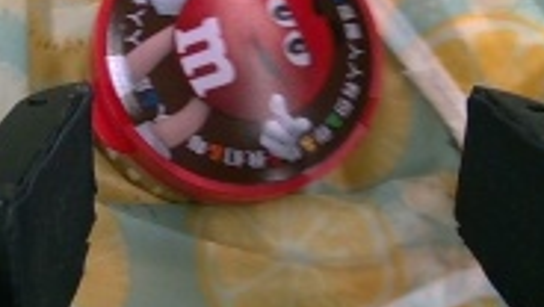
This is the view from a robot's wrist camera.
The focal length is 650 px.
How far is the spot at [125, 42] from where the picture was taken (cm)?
Looks like 13.0 centimetres.
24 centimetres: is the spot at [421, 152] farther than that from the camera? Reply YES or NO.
NO
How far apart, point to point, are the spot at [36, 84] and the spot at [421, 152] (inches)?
Looks like 4.1 inches.
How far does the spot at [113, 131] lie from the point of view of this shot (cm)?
That's 13.1 centimetres.
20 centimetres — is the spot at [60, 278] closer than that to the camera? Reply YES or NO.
YES
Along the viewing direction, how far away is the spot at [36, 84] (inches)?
The spot at [36, 84] sits about 6.7 inches away.
